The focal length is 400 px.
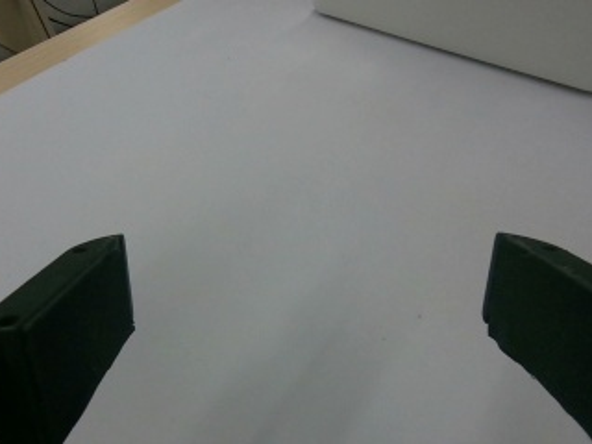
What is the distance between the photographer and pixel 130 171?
25.9 cm

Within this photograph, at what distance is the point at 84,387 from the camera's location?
7.2cm

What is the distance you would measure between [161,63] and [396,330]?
29.5 centimetres

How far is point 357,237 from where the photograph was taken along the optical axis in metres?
0.226

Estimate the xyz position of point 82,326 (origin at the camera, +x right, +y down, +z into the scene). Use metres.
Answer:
(-0.039, 0.019, 0.072)

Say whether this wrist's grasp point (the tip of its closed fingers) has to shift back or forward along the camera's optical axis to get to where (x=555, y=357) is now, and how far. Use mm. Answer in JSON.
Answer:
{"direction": "back", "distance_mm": 34}

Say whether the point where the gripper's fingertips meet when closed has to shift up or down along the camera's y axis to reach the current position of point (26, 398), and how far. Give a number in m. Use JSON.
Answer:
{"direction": "down", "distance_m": 0.020}

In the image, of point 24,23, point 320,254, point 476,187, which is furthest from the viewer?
point 24,23

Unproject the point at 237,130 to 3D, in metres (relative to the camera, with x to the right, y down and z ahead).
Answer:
(-0.042, -0.066, 0.286)

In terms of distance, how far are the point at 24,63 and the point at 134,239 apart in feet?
0.965

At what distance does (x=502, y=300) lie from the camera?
9.4cm

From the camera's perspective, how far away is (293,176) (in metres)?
0.256

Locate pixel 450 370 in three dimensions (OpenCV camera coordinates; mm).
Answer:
(68, 65, 179)

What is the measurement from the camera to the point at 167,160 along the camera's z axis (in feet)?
0.873

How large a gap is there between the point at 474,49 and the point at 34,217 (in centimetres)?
33.7

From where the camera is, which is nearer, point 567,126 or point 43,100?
point 567,126

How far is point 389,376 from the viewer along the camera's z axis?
17.7cm

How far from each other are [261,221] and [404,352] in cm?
10.4

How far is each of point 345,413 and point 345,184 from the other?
13.4 cm

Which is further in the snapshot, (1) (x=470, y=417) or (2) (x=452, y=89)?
(2) (x=452, y=89)

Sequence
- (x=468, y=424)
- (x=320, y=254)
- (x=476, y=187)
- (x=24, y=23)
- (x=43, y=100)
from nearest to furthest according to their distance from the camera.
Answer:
(x=468, y=424) < (x=320, y=254) < (x=476, y=187) < (x=43, y=100) < (x=24, y=23)

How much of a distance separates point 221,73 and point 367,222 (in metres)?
0.193

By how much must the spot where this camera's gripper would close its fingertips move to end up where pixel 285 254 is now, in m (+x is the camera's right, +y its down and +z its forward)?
(-0.010, 0.010, 0.104)

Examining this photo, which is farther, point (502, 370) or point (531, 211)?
point (531, 211)

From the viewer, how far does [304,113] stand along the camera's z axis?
0.977ft

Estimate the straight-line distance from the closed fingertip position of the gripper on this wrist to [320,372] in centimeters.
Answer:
8.8

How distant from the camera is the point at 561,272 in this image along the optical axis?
78 mm
